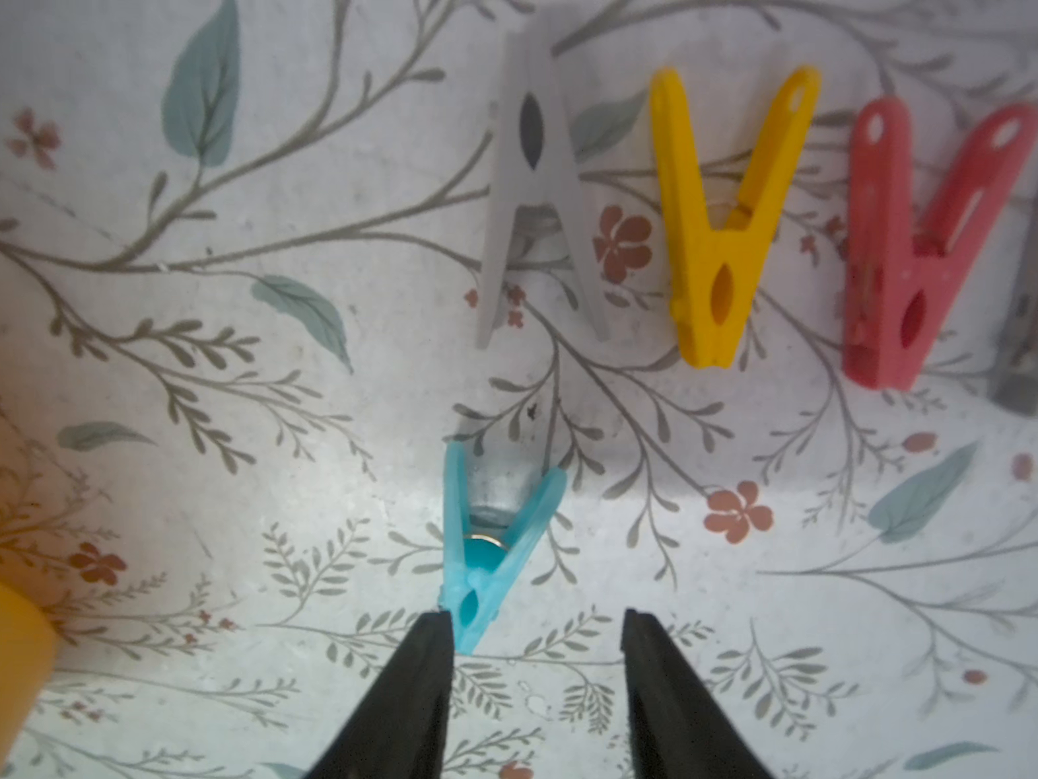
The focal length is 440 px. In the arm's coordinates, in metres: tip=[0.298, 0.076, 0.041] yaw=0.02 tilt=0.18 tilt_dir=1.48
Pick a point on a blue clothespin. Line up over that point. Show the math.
Blue clothespin: at (485, 563)
Where the gripper would land: (536, 546)
Gap right in the picture ≈ -0.013 m
Gap up in the picture ≈ 0.005 m, after correcting for the viewing angle (in raw pixels, the point is below the landing spot)
Picture right, in the arm's axes = (cos(yaw), sin(yaw)) = (cos(0.02), sin(0.02)) = (1.000, 0.020)
Picture up, in the arm's axes = (-sin(yaw), cos(yaw)) = (-0.020, 1.000)
Move = gap right × picture right + gap up × picture up = -0.013 × (1.000, 0.020) + 0.005 × (-0.020, 1.000) = (-0.013, 0.005) m
New position = tip + move = (0.298, 0.076) + (-0.013, 0.005) = (0.285, 0.081) m
Length of the move = √((-0.013)² + 0.005²) = 0.014 m
Already lined up (within 0.02 m)? 0.014 < 0.02, so yes
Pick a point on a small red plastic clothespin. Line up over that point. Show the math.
Small red plastic clothespin: at (912, 259)
Where the gripper would land: (536, 546)
Gap right in the picture ≈ 0.077 m
Gap up in the picture ≈ 0.073 m
Picture right, in the arm's axes = (cos(yaw), sin(yaw)) = (cos(0.02), sin(0.02)) = (1.000, 0.020)
Picture up, in the arm's axes = (-sin(yaw), cos(yaw)) = (-0.020, 1.000)
Move = gap right × picture right + gap up × picture up = 0.077 × (1.000, 0.020) + 0.073 × (-0.020, 1.000) = (0.076, 0.075) m
New position = tip + move = (0.298, 0.076) + (0.076, 0.075) = (0.374, 0.151) m
Length of the move = √(0.076² + 0.075²) = 0.107 m
Already lined up (within 0.02 m)? 0.107 ≥ 0.02, so no
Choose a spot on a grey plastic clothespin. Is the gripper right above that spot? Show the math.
Grey plastic clothespin: at (534, 177)
Where the gripper would land: (536, 546)
Gap right in the picture ≈ -0.001 m
Gap up in the picture ≈ 0.088 m
Picture right, in the arm's axes = (cos(yaw), sin(yaw)) = (cos(0.02), sin(0.02)) = (1.000, 0.020)
Picture up, in the arm's axes = (-sin(yaw), cos(yaw)) = (-0.020, 1.000)
Move = gap right × picture right + gap up × picture up = -0.001 × (1.000, 0.020) + 0.088 × (-0.020, 1.000) = (-0.003, 0.088) m
New position = tip + move = (0.298, 0.076) + (-0.003, 0.088) = (0.295, 0.164) m
Length of the move = √((-0.003)² + 0.088²) = 0.088 m
Lined up (within 0.02 m)? 0.088 ≥ 0.02, so no
